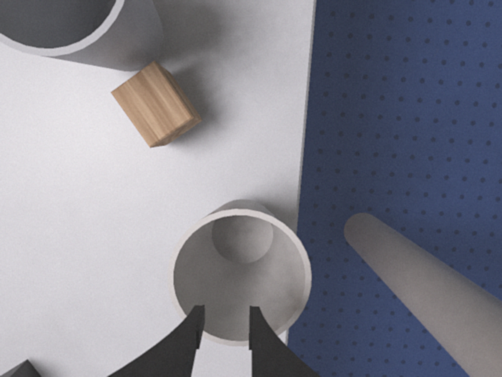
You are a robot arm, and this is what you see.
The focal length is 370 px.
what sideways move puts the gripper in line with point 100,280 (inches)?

4.2 inches to the left

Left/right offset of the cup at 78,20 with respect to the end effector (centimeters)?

10.0 centimeters to the left

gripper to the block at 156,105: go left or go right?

Left

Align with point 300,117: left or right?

Right

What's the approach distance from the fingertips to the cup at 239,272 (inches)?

3.8 inches

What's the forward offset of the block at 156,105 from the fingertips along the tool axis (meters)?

0.081 meters

